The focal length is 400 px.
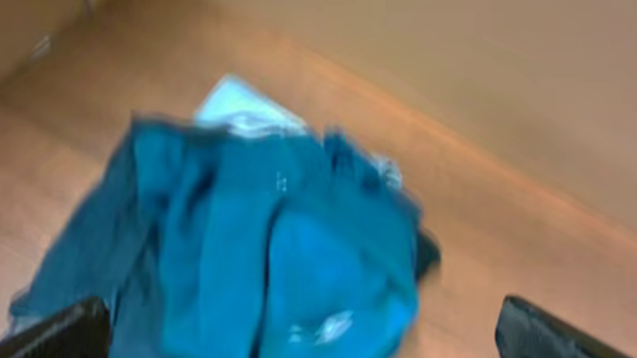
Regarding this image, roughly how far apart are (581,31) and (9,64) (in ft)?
1.960

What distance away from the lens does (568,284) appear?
1.546ft

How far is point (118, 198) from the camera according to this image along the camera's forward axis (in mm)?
332

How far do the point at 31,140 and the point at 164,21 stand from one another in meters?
0.226

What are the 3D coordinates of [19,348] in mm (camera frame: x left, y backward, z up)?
(51, -66, -29)

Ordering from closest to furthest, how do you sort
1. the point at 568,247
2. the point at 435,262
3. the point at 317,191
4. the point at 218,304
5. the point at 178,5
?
the point at 218,304, the point at 317,191, the point at 435,262, the point at 568,247, the point at 178,5

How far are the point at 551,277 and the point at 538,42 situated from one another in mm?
271

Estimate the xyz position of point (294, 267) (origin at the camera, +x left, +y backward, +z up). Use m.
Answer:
(0.018, -0.299, -0.066)

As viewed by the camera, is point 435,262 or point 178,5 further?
point 178,5

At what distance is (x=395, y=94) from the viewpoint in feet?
1.732

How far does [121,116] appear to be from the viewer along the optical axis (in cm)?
46.3

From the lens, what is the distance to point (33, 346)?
0.068 metres

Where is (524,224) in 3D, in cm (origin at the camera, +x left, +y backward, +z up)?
(-25.1, -49.4, -5.6)

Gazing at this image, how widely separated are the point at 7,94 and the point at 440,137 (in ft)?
1.737

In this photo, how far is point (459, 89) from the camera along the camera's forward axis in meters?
0.466

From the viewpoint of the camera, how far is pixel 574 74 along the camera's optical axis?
379 mm

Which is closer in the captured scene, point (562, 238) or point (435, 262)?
point (435, 262)

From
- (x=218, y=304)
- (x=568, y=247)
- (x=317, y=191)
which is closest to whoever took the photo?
(x=218, y=304)

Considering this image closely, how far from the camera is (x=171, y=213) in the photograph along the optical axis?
0.308m

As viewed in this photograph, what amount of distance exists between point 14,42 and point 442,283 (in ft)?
1.835

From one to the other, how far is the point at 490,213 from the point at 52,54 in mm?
575

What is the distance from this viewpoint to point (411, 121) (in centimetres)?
52.8

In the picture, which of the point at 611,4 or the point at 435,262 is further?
the point at 435,262
